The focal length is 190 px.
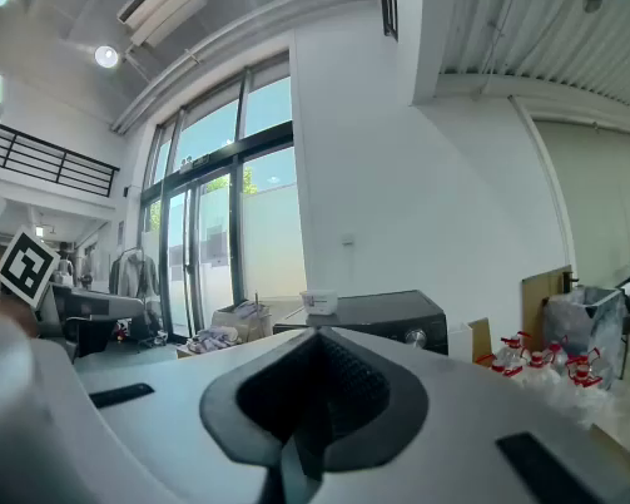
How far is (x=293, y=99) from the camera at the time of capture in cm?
170.6

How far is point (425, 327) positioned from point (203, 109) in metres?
4.662

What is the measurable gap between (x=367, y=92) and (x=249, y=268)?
7.540 feet

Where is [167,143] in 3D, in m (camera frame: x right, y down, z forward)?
(-3.353, -2.370, 3.234)

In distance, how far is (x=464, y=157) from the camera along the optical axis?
1180 millimetres

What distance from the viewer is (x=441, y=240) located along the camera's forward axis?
123.7cm

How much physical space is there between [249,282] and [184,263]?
4.197 feet

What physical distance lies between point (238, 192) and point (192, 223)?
989mm

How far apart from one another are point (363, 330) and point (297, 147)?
5.521ft

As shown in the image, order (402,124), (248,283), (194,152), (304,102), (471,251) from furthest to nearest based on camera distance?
1. (194,152)
2. (248,283)
3. (304,102)
4. (402,124)
5. (471,251)

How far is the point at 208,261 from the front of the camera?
2436mm

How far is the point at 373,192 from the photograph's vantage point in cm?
141.1

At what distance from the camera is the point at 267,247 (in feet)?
6.932

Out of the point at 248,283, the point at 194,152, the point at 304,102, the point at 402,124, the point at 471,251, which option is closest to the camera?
the point at 471,251

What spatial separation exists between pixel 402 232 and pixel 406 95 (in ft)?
4.355

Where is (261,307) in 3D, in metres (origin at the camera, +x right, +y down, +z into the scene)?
(-0.510, 0.531, 1.735)

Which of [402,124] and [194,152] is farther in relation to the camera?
[194,152]

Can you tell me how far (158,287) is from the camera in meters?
2.760

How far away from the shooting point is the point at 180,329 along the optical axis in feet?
8.574

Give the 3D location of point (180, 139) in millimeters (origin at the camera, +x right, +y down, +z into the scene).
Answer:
(-2771, -2243, 3027)

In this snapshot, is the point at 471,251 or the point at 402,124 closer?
the point at 471,251

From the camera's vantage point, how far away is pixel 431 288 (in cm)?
124.9

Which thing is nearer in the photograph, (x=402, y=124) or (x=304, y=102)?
(x=402, y=124)
